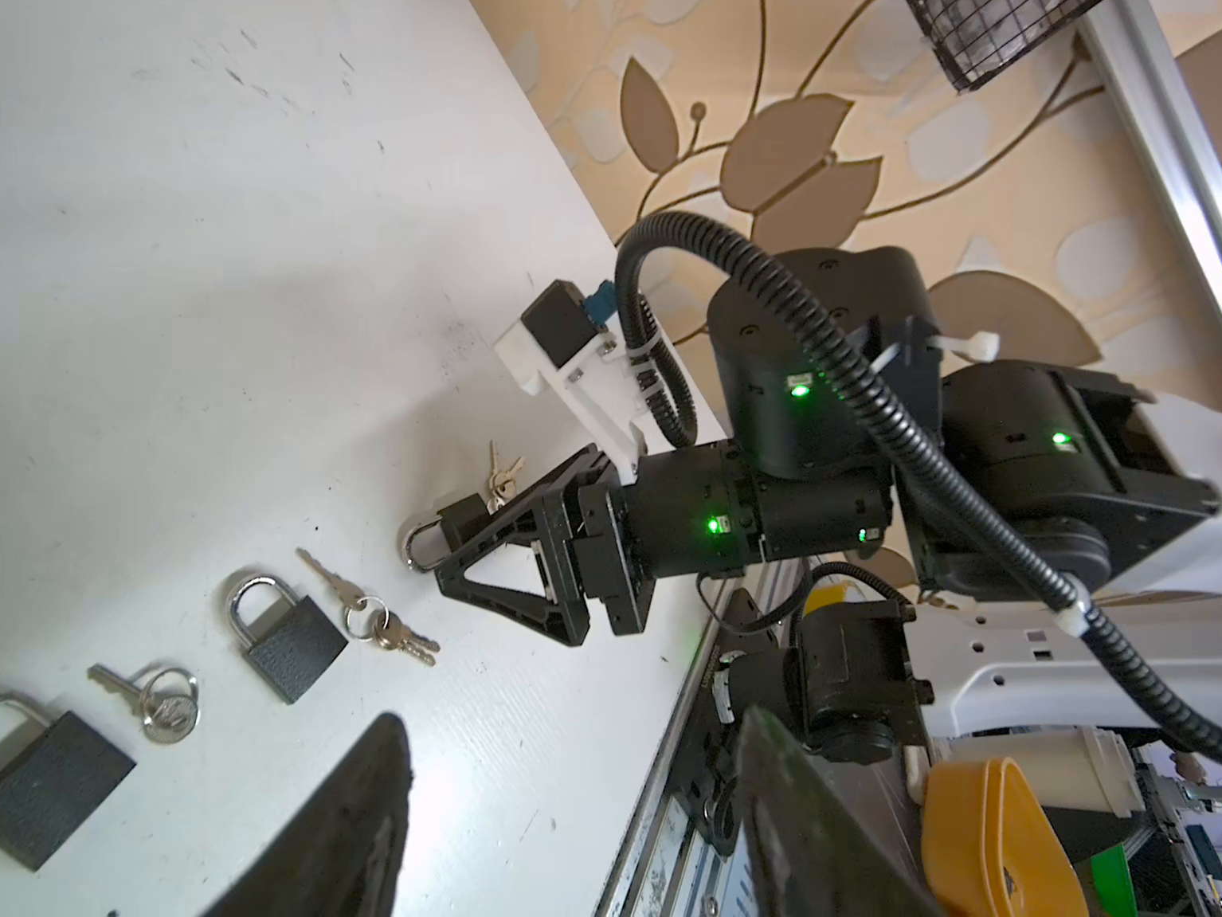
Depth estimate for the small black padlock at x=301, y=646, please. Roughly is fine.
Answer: 23 cm
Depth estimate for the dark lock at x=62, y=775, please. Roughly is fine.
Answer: 17 cm
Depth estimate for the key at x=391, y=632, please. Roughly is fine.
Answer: 27 cm
